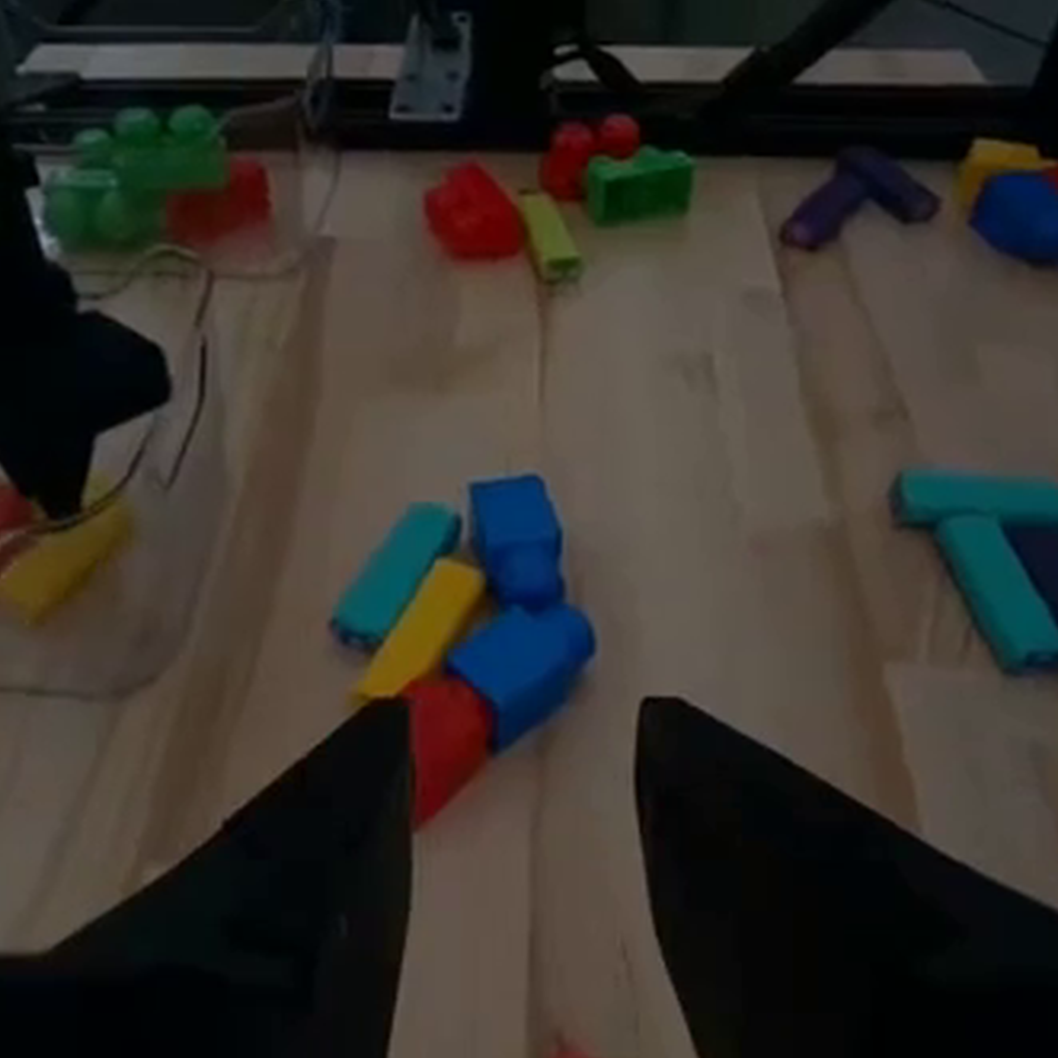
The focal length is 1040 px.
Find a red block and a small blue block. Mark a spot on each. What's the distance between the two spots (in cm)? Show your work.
Red block: at (474, 215), depth ≈ 60.6 cm
Small blue block: at (423, 535), depth ≈ 44.8 cm
Gap across the image ≈ 19.5 cm
Depth gap = 60.6 - 44.8 = 15.8 cm
Straight-line distance = √(gap across the image² + depth gap²) = √(19.5² + 15.8²) = 25.1 cm
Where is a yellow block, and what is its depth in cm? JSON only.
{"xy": [429, 628], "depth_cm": 41.2}
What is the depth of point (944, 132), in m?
0.685
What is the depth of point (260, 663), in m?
0.422
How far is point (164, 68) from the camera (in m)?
0.784
